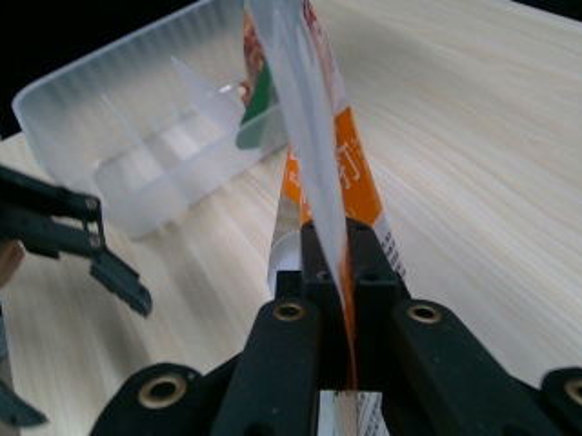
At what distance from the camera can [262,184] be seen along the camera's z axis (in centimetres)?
34.7

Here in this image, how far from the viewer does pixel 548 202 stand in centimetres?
28.2

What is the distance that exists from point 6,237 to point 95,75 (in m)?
0.213

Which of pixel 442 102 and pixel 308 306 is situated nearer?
pixel 308 306

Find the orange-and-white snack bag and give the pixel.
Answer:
(319,137)

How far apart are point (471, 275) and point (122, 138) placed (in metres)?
0.344

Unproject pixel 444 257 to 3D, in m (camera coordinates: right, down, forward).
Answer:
(0.106, 0.027, 0.270)

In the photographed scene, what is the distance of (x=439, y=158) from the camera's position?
1.072 ft

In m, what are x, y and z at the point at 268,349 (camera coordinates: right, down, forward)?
(-0.003, 0.020, 0.061)

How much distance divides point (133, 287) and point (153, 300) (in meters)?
0.086

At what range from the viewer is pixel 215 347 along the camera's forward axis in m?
0.261

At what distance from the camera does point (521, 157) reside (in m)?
0.312

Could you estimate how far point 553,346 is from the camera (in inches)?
8.77

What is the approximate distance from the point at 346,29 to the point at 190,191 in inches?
11.91

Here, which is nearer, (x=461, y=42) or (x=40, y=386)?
(x=40, y=386)

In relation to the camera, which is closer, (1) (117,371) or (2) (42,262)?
(1) (117,371)

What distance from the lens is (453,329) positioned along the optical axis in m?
0.064

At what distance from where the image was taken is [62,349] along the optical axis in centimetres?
28.0
